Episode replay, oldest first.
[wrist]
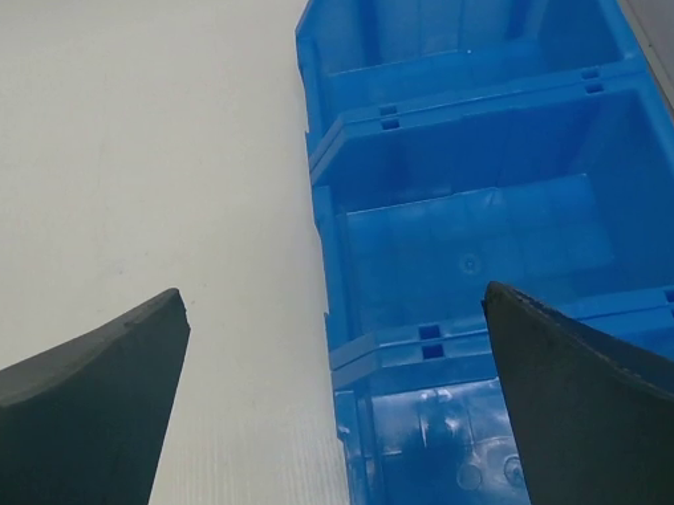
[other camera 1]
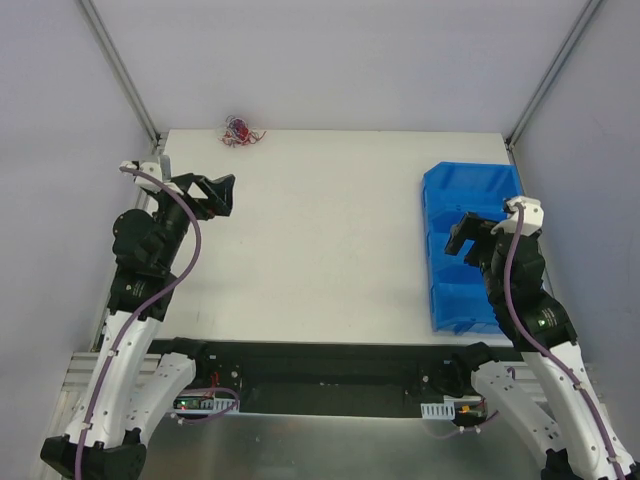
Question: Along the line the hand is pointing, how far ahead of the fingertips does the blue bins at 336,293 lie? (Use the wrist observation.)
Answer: 119 mm.

